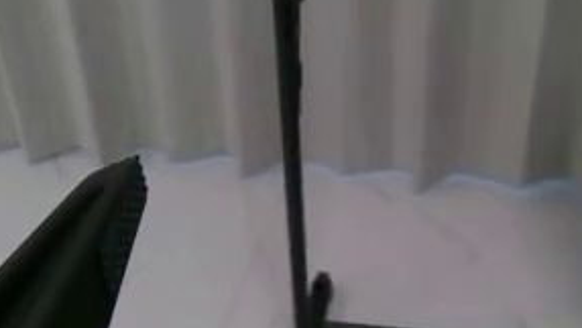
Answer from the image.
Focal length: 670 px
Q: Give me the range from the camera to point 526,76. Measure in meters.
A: 1.393m
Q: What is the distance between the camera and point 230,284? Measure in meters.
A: 1.254m
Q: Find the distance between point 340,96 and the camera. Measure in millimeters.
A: 1534mm
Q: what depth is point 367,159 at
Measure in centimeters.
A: 160.2cm
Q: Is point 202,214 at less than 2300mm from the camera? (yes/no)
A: yes
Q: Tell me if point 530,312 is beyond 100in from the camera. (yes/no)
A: no
